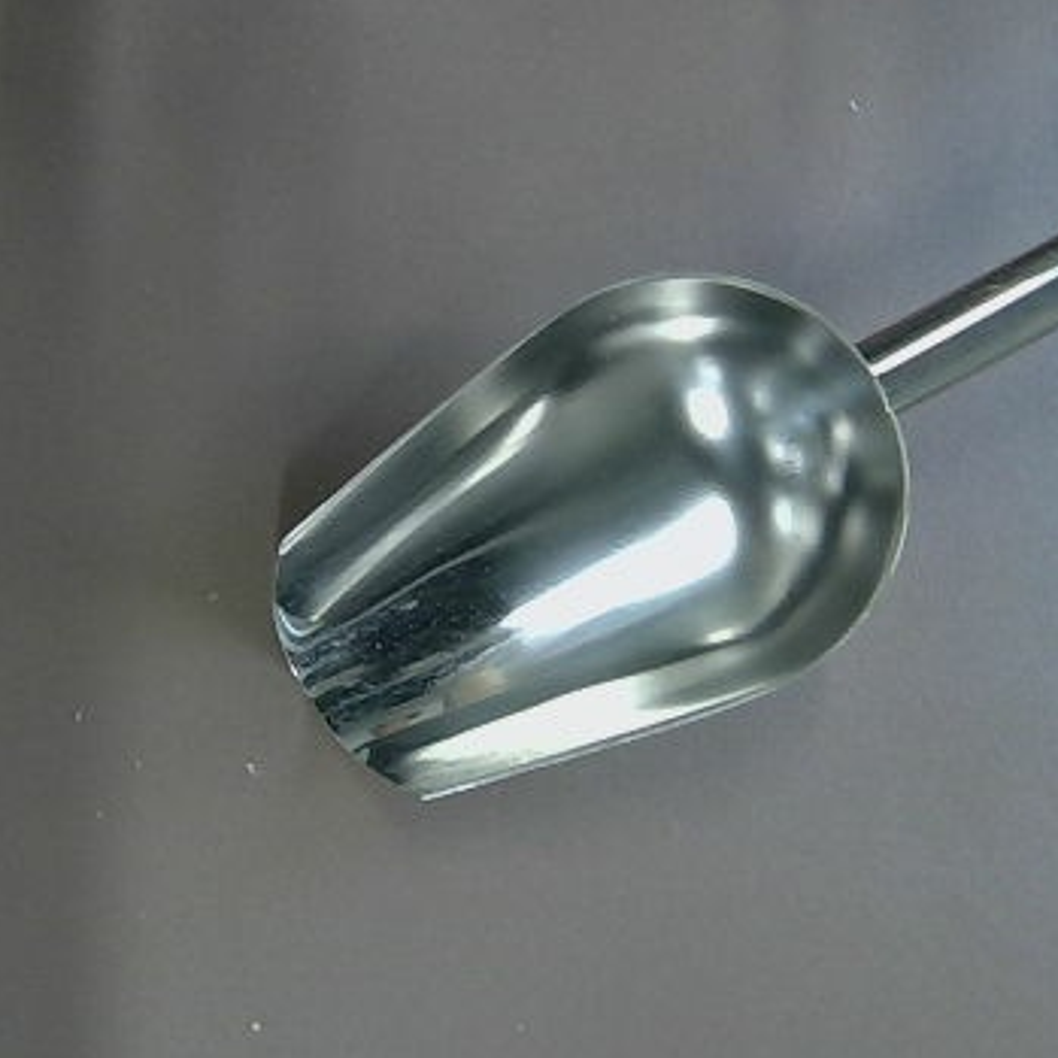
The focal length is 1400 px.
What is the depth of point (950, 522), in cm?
35.6
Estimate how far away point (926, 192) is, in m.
0.358
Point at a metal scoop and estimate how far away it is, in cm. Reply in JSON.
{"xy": [650, 513], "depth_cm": 32.7}
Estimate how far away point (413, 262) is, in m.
0.350
